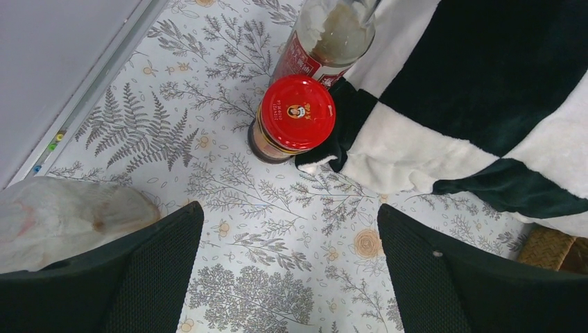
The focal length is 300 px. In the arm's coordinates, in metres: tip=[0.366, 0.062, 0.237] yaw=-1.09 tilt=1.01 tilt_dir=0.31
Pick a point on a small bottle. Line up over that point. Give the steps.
Small bottle: at (333, 31)
Where the gripper would land: (245, 205)
Gap right in the image ≈ 0.045 m
Gap up in the image ≈ 0.130 m
Image right, in the arm's axes = (cos(yaw), sin(yaw)) = (cos(-1.09), sin(-1.09)) = (0.462, -0.887)
Image up, in the arm's axes = (-sin(yaw), cos(yaw)) = (0.887, 0.462)
Move = gap right · image right + gap up · image up = 0.045 · (0.462, -0.887) + 0.130 · (0.887, 0.462) = (0.136, 0.020) m
Target = tip + move = (0.366, 0.062) + (0.136, 0.020) = (0.502, 0.082) m
Length of the move = √(0.136² + 0.020²) = 0.137 m
Lined up before moving (within 0.02 m)? 0.137 ≥ 0.02, so no
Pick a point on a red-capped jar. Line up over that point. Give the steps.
Red-capped jar: at (292, 125)
Where the gripper would land: (245, 205)
Gap right in the image ≈ 0.025 m
Gap up in the image ≈ 0.068 m
Image right, in the arm's axes = (cos(yaw), sin(yaw)) = (cos(-1.09), sin(-1.09)) = (0.462, -0.887)
Image up, in the arm's axes = (-sin(yaw), cos(yaw)) = (0.887, 0.462)
Move = gap right · image right + gap up · image up = 0.025 · (0.462, -0.887) + 0.068 · (0.887, 0.462) = (0.072, 0.009) m
Target = tip + move = (0.366, 0.062) + (0.072, 0.009) = (0.438, 0.071) m
Length of the move = √(0.072² + 0.009²) = 0.073 m
Lined up before moving (within 0.02 m)? 0.073 ≥ 0.02, so no
